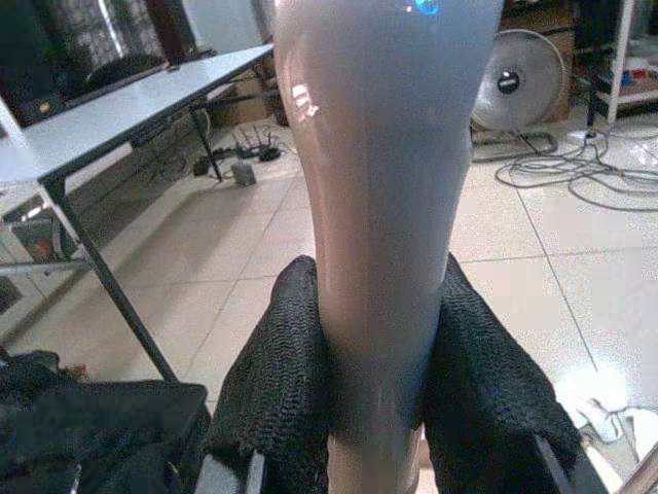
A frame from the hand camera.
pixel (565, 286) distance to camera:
44 in
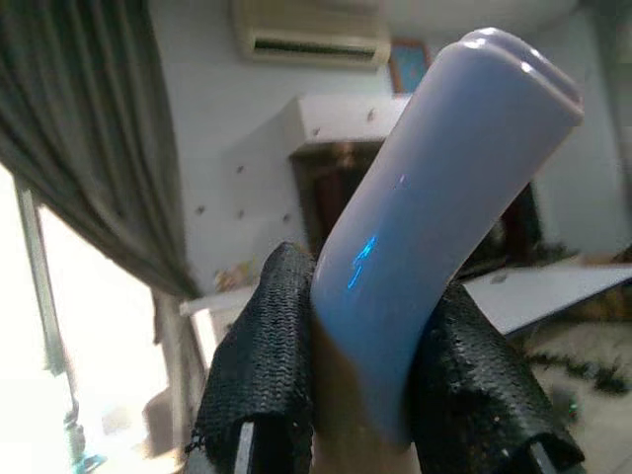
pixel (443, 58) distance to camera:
3 in
